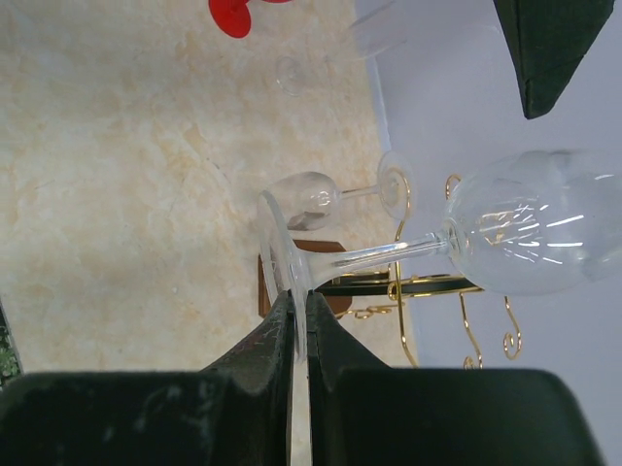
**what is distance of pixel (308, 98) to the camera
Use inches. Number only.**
26.6

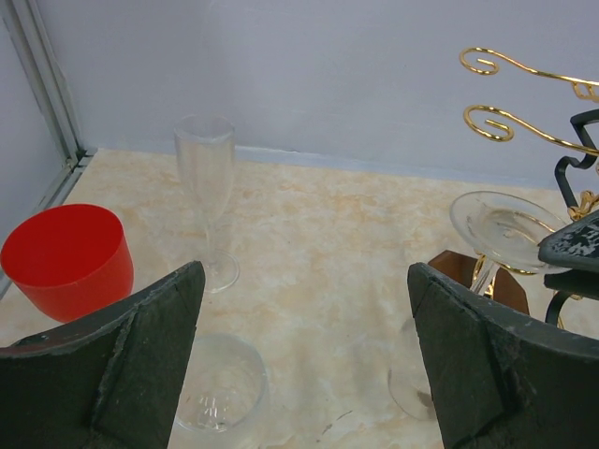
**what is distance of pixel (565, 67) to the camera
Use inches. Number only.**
22.6

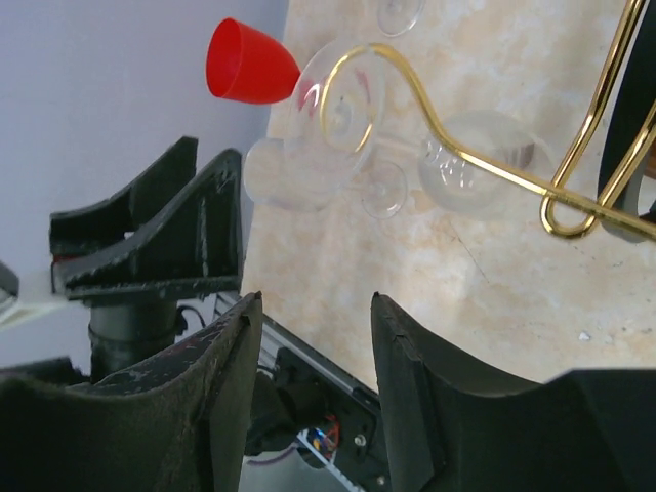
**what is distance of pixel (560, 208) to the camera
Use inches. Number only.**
13.7

